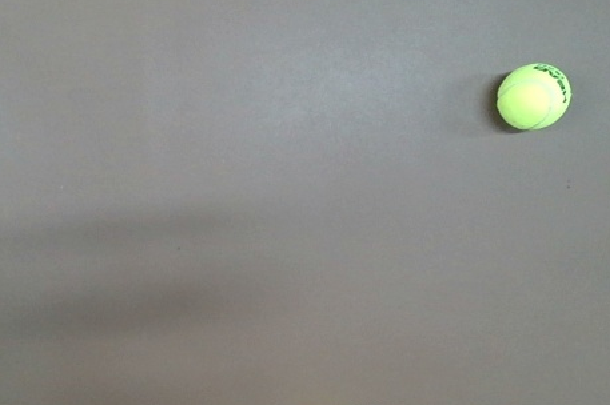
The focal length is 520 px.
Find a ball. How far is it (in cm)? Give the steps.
Location: (534, 95)
Edge pixels: (519, 68), (548, 124)
Apparent span = sqrt((548 - 519)**2 + (124 - 68)**2) = 63 px
Physical span ~ 6.4 cm
Depth = focal length * physical span / apparent span = 520 * 6.4 / 63 = 52.8 cm
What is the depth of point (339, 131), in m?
0.582
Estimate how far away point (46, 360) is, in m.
0.648
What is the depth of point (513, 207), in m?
0.587
